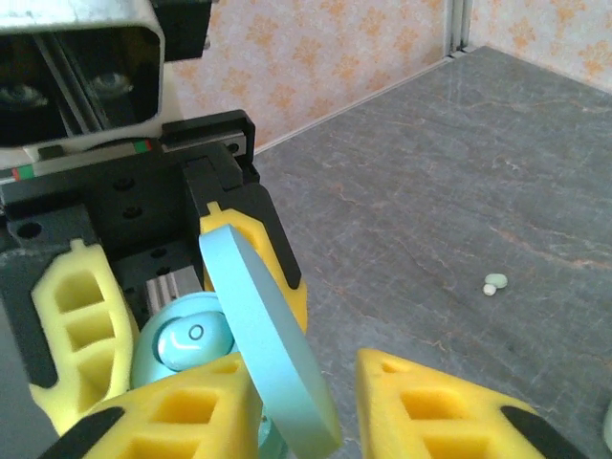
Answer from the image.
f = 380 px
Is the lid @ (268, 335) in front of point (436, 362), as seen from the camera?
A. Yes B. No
A. Yes
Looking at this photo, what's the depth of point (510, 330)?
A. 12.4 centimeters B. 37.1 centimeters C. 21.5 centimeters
B. 37.1 centimeters
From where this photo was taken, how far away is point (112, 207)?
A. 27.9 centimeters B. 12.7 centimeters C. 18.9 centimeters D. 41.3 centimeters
B. 12.7 centimeters
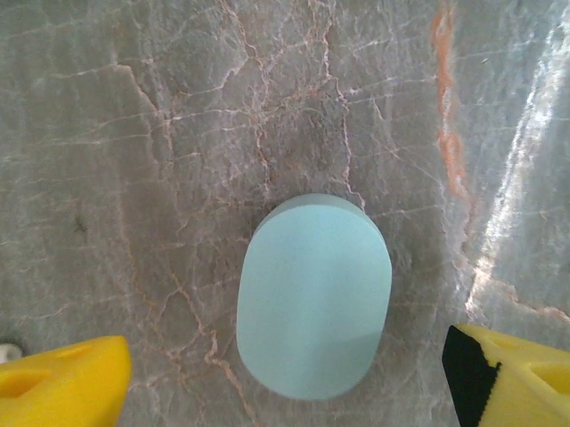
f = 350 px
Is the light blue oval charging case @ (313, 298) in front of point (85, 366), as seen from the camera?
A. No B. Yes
A. No
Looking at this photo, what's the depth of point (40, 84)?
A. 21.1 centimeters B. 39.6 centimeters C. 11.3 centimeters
C. 11.3 centimeters
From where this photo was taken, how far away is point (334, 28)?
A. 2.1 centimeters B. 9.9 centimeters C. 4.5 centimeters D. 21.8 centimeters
B. 9.9 centimeters
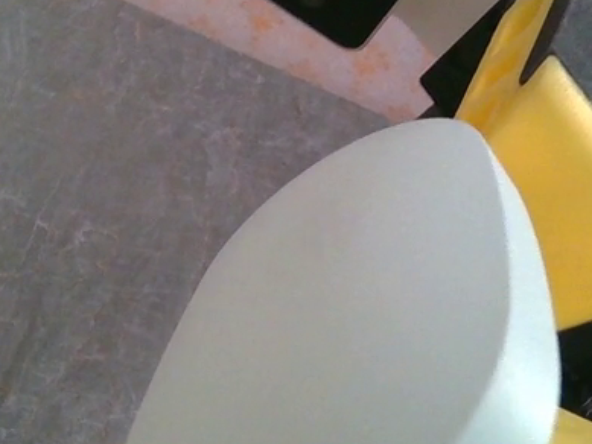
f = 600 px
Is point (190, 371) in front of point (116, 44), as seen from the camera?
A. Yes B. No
A. Yes
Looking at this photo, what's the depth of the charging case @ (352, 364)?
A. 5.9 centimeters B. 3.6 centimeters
A. 5.9 centimeters
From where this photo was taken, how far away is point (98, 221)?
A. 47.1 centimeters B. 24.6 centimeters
A. 47.1 centimeters
